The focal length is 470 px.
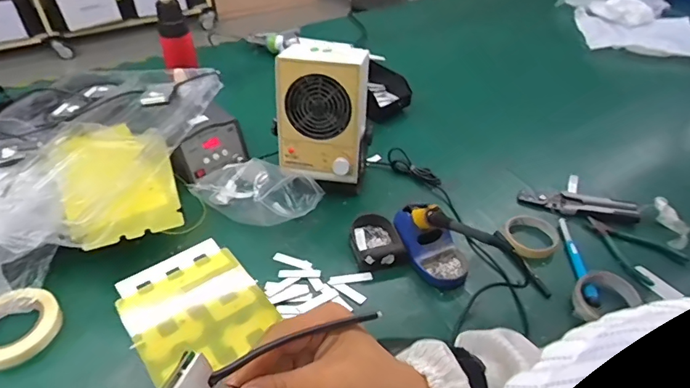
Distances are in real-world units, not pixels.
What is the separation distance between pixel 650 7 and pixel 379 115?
1.01m

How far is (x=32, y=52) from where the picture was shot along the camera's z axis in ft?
7.94

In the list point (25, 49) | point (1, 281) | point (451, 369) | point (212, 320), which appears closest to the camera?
point (451, 369)

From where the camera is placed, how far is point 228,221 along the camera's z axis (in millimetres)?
803

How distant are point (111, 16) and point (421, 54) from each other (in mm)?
1887

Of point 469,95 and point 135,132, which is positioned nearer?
point 135,132

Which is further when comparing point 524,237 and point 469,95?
point 469,95

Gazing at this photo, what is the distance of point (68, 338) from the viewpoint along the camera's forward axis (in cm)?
72.0

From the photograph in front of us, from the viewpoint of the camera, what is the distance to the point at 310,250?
2.478ft

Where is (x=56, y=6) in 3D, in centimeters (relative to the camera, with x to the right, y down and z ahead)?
(-146.2, -95.2, 239.3)

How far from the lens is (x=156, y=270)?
55.5 cm

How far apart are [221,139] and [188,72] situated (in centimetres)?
18.3

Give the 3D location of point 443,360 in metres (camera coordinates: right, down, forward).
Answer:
(0.071, 0.119, 0.337)

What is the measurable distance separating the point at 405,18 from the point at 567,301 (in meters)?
1.08

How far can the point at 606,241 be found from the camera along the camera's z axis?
2.537ft

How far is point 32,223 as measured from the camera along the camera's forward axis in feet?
2.11

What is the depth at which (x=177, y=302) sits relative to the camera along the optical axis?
20.67 inches

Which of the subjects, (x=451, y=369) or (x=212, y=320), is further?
(x=212, y=320)

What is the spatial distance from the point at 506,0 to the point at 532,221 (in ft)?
3.43

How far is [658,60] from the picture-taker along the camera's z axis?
126.9 cm

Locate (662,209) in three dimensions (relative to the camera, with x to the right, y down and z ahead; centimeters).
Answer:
(53.5, 2.6, 79.4)

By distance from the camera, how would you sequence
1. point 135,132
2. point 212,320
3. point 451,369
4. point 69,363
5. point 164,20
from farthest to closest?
point 164,20 → point 135,132 → point 69,363 → point 212,320 → point 451,369

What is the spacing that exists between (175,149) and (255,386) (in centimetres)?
59.9
